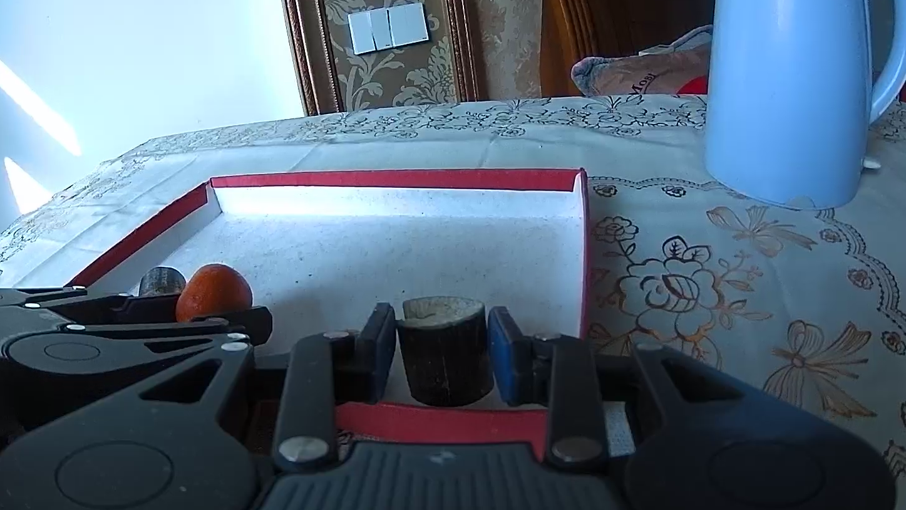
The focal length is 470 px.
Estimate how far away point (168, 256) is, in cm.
33.0
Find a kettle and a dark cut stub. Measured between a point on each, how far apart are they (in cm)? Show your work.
Kettle: at (792, 56), depth ≈ 24.3 cm
Dark cut stub: at (446, 352), depth ≈ 13.0 cm
Offset in the image plane ≈ 28.1 cm
Depth offset = 24.3 − 13.0 = 11.3 cm
Distance = √(offset in the image plane² + depth offset²) = √(28.1² + 11.3²) = 30.3 cm
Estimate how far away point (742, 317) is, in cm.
19.1
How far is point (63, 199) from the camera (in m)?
0.545
